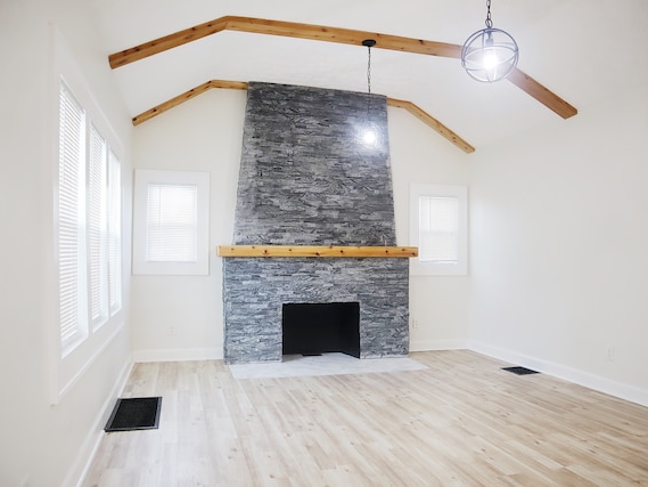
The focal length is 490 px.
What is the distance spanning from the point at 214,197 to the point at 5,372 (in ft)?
14.5

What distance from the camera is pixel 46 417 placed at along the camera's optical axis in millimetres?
2120

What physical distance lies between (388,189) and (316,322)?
76.3 inches

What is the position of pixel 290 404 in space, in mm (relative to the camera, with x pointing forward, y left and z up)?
(4225, 283, -1372)

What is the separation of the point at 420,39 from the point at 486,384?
3384 millimetres

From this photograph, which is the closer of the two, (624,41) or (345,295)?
(624,41)

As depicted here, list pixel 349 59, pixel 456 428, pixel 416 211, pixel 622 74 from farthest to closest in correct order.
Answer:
pixel 416 211, pixel 349 59, pixel 622 74, pixel 456 428

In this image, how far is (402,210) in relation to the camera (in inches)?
260

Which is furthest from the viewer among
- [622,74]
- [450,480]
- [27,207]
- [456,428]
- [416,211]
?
[416,211]

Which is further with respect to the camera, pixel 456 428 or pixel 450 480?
pixel 456 428

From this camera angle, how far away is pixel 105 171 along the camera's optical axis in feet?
12.8

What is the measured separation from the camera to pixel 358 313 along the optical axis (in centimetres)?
610

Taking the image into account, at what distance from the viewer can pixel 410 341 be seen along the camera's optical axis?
661cm

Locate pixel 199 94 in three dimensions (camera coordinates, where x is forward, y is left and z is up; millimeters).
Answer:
(5921, 1489, 1789)

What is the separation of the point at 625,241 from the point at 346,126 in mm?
3351

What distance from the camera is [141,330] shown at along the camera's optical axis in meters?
5.73

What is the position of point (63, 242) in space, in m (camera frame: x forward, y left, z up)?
(2.56, 1.35, 0.01)

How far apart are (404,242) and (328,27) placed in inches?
121

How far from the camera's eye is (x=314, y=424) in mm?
3722

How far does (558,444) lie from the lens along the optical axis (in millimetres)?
3363

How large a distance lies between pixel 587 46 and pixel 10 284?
4471 millimetres

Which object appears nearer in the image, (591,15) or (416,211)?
(591,15)

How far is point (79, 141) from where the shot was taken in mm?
2931
